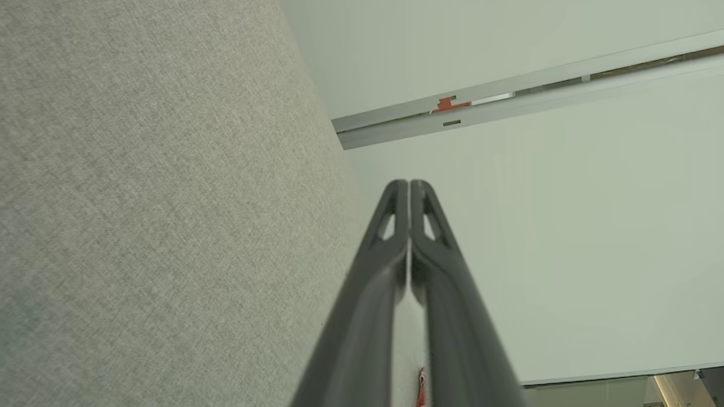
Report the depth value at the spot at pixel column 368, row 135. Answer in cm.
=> I'd estimate 77.7 centimetres.
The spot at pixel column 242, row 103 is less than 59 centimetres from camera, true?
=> Yes
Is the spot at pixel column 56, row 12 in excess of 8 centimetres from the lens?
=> Yes
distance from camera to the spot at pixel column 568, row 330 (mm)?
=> Maybe 995 millimetres.
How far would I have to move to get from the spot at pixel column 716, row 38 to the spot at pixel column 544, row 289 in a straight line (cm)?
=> Somewhere around 64.4 centimetres.
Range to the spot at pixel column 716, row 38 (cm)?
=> 53.7 centimetres from the camera.
